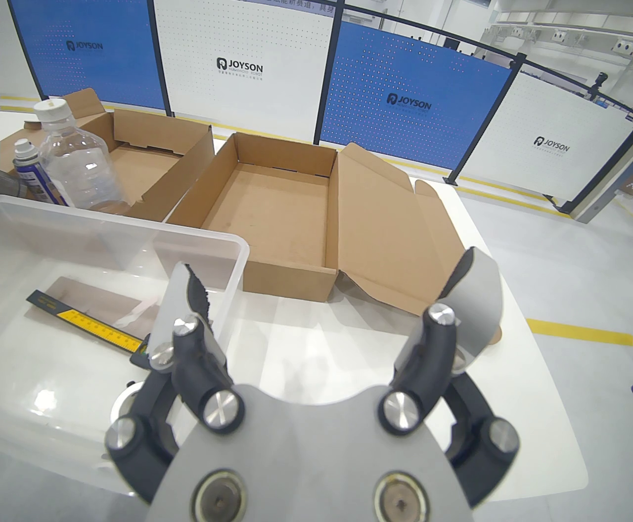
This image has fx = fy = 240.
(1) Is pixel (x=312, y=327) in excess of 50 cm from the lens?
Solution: No.
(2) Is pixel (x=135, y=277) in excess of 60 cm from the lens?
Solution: No.
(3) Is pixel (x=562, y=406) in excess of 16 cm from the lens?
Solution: Yes.
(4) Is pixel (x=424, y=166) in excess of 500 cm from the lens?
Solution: No.
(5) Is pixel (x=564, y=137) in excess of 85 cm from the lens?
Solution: Yes.
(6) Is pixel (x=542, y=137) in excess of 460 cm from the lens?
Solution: No.
